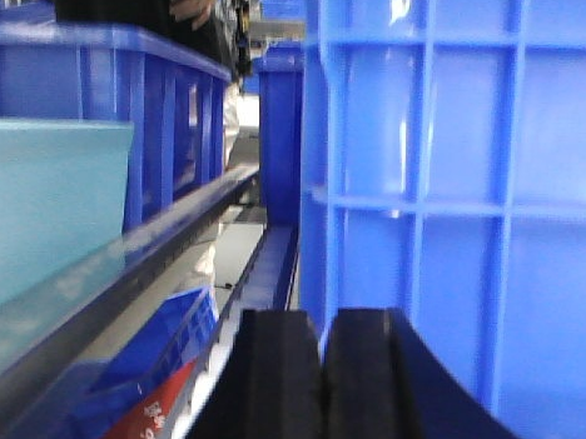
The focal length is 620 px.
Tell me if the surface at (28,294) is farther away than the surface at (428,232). Yes
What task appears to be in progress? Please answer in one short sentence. The gripper appears to be working among plastic containers, although the exact task is not clear.
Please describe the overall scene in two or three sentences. The view shows several blue plastic containers, with a large ribbed one on the right and others further back on the left. A pale teal container stands at the left edge beside a long grey rail that runs into the background. Dark gripper fingers are visible at the bottom, and a red item with light markings lies at the lower left.
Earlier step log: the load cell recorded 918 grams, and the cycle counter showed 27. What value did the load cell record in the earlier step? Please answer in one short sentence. The load cell recorded 918 grams.
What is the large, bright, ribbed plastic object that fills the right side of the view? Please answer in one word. Crate
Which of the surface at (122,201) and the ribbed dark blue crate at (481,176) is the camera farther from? The surface at (122,201)
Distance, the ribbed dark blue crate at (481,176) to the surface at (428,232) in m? 0.026 metres
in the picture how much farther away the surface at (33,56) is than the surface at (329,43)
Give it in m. 0.269 metres
